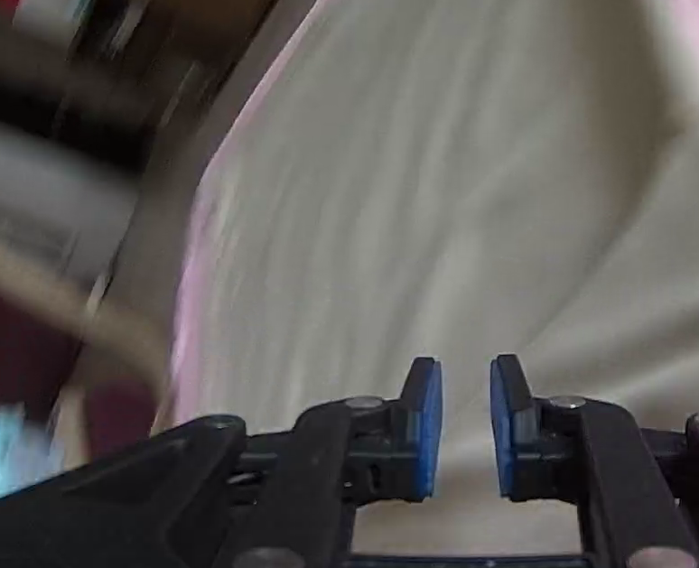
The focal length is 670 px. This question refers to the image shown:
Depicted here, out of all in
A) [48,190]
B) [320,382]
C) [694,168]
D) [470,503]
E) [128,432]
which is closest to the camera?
[694,168]

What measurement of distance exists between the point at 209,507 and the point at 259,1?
237.8 centimetres

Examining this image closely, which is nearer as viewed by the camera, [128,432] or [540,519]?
[540,519]

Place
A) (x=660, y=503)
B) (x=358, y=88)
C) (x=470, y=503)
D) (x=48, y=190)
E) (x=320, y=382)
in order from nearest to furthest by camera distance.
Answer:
(x=660, y=503) < (x=470, y=503) < (x=320, y=382) < (x=358, y=88) < (x=48, y=190)

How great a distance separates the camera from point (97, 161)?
383.5 cm

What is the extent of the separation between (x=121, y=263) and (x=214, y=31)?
1.66 m

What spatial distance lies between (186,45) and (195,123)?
454 millimetres

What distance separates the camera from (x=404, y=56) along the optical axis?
1.047 ft

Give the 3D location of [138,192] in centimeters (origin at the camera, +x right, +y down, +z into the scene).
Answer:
(-120.7, -48.7, 366.1)

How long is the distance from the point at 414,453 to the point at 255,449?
0.02 m

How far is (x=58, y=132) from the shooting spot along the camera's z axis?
148.27 inches

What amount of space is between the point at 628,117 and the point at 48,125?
4.12m

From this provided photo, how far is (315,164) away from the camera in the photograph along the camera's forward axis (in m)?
0.38

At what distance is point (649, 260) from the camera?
15.8 cm

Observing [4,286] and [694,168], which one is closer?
[694,168]

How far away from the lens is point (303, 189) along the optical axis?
386mm

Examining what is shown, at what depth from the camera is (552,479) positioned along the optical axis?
0.10m

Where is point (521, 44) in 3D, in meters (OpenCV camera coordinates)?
(0.063, -0.090, 0.235)

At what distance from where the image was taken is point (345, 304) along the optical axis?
0.30 m

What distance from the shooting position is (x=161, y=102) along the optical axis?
2.63 m

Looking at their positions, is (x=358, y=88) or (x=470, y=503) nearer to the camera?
(x=470, y=503)

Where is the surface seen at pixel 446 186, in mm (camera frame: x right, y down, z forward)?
(37, -37, 254)

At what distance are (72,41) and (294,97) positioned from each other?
2.39 metres
